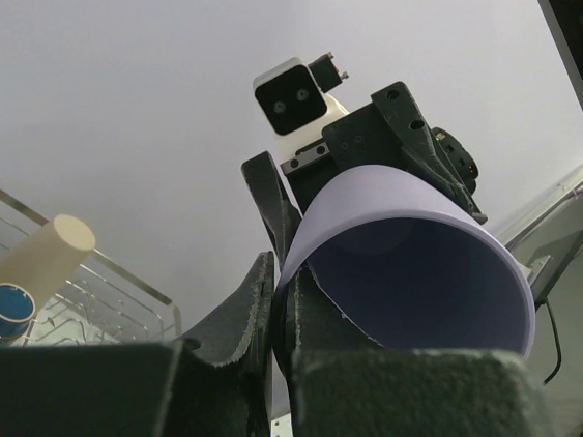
**how far is the dark blue cup seen at (x=4, y=308) off the gripper centerline, left or right?
1. 305mm right
2. 305mm left**
2.

**How far must I push the gripper forward so the fingertips line up with the dark blue cup seen at (x=4, y=308)?
1. 279mm
2. 107mm
3. 172mm
4. 66mm**
2.

